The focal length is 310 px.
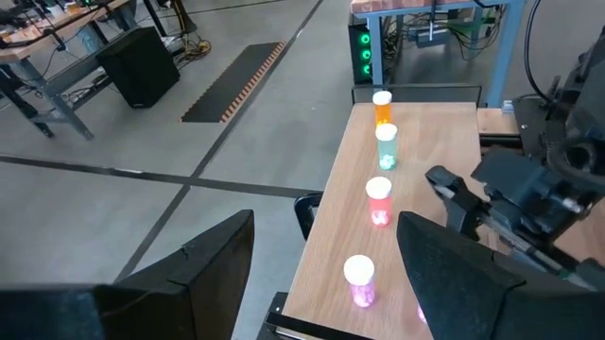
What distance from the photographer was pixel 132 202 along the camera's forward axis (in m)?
2.120

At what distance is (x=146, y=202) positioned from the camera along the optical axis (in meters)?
2.086

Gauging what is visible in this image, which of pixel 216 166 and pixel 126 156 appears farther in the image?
pixel 126 156

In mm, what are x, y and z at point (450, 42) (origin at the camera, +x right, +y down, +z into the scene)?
(1227, -1091, 2556)

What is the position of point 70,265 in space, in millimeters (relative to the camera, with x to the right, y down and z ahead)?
(-1407, 561, 1822)

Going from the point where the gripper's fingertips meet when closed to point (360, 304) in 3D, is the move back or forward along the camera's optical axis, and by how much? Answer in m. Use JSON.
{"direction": "forward", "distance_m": 0.190}

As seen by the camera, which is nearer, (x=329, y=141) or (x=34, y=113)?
(x=329, y=141)

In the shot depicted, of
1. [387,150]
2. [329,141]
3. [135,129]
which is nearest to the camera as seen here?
[387,150]

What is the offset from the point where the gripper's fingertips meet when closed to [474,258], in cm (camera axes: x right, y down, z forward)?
(2.9, 0.1, -3.9)

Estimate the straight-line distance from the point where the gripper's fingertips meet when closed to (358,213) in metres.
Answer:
0.282

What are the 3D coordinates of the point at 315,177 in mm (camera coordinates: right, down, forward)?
(66, 27, 1894)

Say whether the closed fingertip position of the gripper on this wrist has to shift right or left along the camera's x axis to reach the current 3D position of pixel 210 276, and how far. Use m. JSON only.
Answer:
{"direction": "left", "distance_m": 0.031}

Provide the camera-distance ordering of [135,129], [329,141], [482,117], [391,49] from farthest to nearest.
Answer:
[135,129], [391,49], [329,141], [482,117]

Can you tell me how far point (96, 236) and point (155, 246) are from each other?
0.497 metres

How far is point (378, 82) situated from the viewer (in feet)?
5.510

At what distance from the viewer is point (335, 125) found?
223.5 cm

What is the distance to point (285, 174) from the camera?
1.972m

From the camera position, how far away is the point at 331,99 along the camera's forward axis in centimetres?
249.4

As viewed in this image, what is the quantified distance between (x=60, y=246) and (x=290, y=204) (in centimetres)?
153.1

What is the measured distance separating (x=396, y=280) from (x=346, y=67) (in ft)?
9.015

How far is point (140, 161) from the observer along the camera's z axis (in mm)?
2476

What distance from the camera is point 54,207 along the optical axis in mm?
2279

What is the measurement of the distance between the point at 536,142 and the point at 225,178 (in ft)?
5.920

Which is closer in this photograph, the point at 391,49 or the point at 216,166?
the point at 216,166

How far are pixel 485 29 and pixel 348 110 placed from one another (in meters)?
1.255

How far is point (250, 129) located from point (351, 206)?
213.7cm

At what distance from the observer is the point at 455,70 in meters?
2.282
